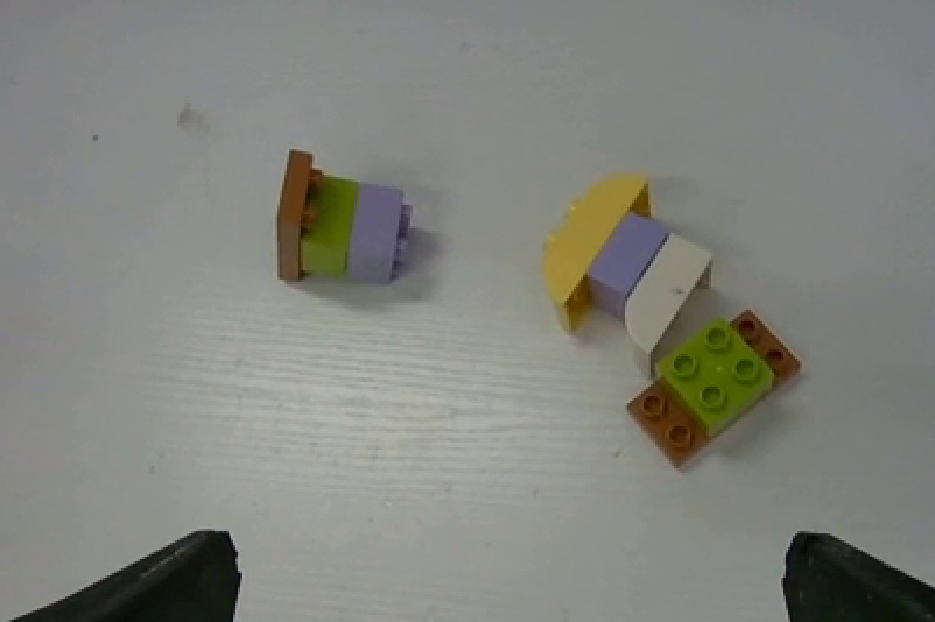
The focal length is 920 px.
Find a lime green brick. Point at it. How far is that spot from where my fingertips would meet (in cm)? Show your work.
Where the fingertips would meet: pixel (505, 553), depth ~ 14.9 cm
Lime green brick: pixel (716, 376), depth ~ 34.0 cm
Forward = object depth - fingertip depth = 34.0 - 14.9 = 19.1 cm
Right of the fingertips ~ 7.8 cm
Down from the fingertips ~ -3.9 cm
Distance = sqrt(forward**2 + right**2 + down**2) = sqrt(19.1**2 + 7.8**2 + (-3.9)**2) = 21.0 cm
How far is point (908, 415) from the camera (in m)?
0.352
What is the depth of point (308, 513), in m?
0.386
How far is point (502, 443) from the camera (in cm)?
37.9
